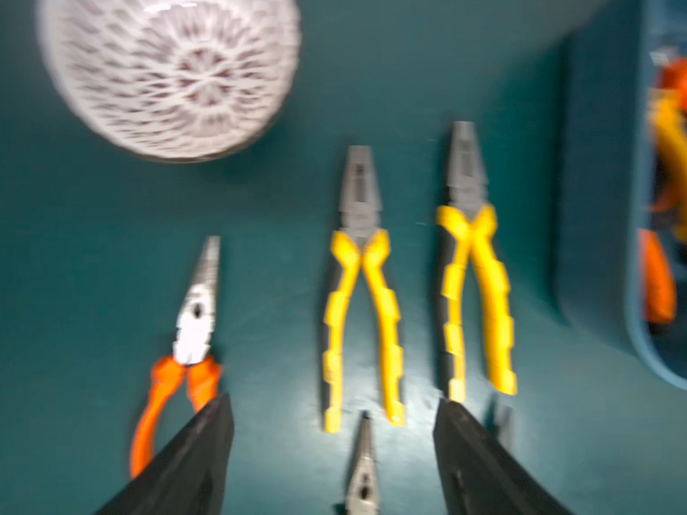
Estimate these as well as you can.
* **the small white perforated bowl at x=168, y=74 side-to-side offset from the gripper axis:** 3.9 in left
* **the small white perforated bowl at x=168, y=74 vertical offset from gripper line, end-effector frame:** 3.8 in up
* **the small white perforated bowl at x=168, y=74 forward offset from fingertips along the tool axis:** 5.4 in
